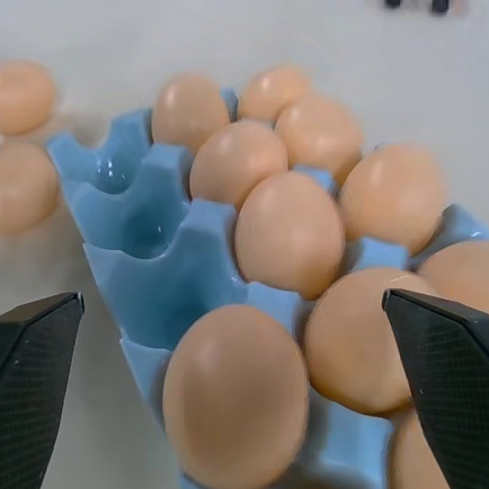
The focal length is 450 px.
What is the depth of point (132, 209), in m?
0.20
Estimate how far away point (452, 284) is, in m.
0.15
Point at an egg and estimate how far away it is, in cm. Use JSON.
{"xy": [236, 399], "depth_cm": 11.9}
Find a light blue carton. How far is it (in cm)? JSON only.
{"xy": [163, 275], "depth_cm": 17.2}
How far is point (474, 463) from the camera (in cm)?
7.0
